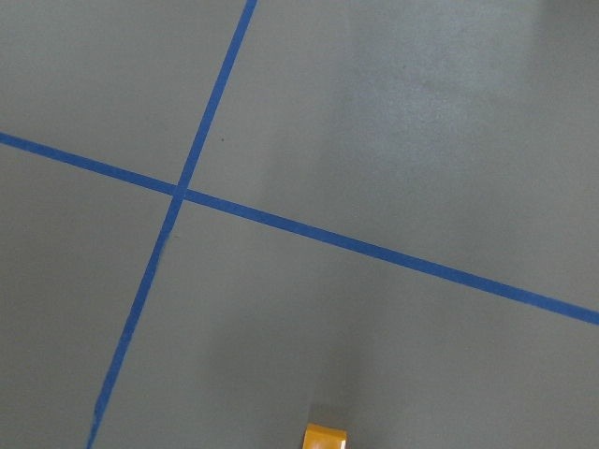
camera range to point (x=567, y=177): 36 centimetres
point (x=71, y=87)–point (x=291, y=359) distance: 33 centimetres
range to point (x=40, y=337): 38 centimetres
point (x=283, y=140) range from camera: 39 centimetres
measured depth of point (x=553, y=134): 37 centimetres
